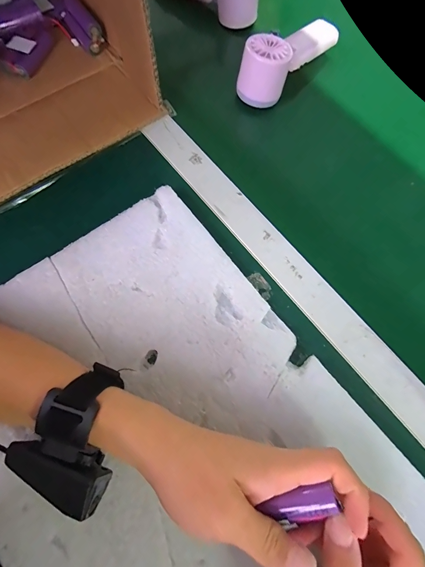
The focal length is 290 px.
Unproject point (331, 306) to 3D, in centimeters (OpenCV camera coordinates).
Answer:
(11.8, 2.3, 29.0)

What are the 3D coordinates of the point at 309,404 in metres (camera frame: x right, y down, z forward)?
(0.083, 0.104, 0.250)

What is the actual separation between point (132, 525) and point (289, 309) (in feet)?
0.713

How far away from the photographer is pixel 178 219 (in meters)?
0.301

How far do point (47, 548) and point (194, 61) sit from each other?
60.4cm

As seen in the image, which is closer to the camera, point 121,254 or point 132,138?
point 121,254

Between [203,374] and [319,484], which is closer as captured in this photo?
[319,484]

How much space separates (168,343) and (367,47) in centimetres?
65.8

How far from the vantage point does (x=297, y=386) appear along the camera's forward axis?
25.5 cm

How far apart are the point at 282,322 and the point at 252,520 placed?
0.513 feet

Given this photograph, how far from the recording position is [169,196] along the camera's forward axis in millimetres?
309

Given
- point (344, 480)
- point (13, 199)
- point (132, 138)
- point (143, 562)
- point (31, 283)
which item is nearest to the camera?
point (344, 480)

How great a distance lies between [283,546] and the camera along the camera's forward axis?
0.521ft

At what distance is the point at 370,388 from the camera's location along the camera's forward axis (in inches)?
10.45

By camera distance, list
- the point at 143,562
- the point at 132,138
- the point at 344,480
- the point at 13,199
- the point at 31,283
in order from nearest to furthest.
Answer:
the point at 344,480, the point at 143,562, the point at 31,283, the point at 13,199, the point at 132,138

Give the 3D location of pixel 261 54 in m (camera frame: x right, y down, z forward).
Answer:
(0.055, -0.256, 0.326)

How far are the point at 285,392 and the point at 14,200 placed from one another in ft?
1.100

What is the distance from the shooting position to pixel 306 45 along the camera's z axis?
0.371 metres

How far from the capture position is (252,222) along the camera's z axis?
316mm

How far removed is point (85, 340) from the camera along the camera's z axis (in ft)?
0.847

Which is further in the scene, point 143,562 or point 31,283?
point 31,283

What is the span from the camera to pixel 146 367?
259mm

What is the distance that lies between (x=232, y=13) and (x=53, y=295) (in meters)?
0.450
